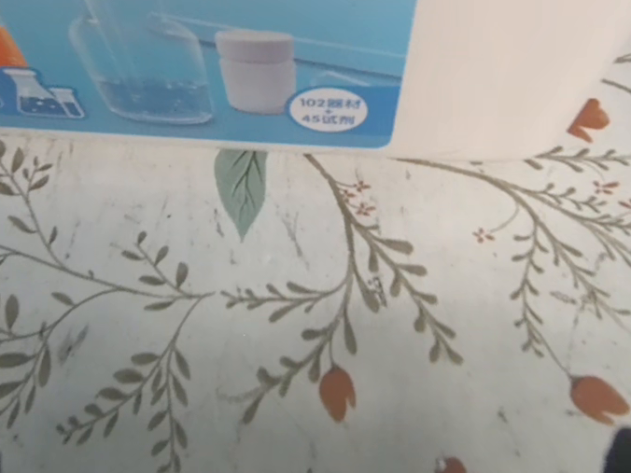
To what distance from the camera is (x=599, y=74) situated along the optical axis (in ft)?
0.448

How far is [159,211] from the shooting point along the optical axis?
0.170 m

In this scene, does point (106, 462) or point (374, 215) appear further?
point (374, 215)

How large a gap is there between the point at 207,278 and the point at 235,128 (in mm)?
36

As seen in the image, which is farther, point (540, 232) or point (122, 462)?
point (540, 232)

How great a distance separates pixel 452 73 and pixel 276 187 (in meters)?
0.061

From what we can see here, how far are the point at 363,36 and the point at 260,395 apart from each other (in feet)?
0.257

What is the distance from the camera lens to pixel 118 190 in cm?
17.3

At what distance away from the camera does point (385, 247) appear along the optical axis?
0.542 feet

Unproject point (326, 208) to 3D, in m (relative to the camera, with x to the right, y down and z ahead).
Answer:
(0.003, -0.008, 0.170)

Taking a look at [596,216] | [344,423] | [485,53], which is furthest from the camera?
[596,216]

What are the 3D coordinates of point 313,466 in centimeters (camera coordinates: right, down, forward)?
(-0.1, 4.4, 14.4)

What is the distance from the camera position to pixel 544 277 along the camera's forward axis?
162 millimetres

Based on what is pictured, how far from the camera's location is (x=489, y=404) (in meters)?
0.149

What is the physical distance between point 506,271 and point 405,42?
0.066 metres

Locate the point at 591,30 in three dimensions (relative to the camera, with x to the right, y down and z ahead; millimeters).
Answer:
(54, -38, 120)

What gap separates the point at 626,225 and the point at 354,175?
7.1cm

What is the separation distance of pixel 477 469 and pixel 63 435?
3.50 inches

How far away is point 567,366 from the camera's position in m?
0.153

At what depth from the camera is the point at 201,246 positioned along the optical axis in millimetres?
165

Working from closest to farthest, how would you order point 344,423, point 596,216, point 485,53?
point 485,53 < point 344,423 < point 596,216

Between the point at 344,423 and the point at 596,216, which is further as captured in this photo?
the point at 596,216

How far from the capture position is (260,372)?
5.98 inches
